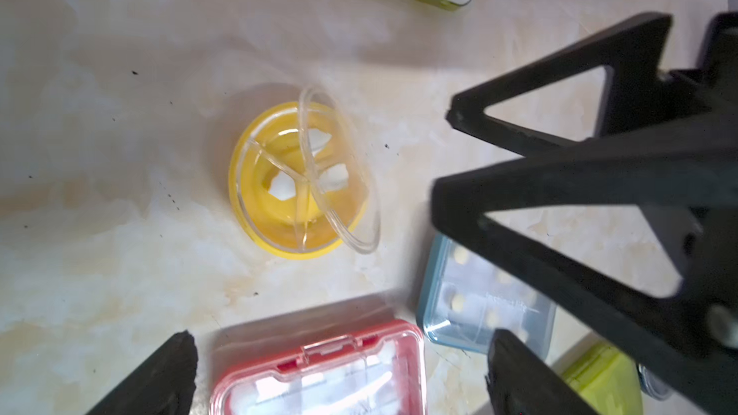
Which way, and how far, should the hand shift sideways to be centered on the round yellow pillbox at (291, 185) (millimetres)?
24 millimetres to the left.
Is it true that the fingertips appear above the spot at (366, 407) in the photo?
Yes.
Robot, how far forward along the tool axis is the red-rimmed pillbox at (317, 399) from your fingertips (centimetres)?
Approximately 4.3 centimetres.
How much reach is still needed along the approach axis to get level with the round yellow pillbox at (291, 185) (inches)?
Approximately 3.7 inches.
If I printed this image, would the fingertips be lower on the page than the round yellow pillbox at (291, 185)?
Yes.
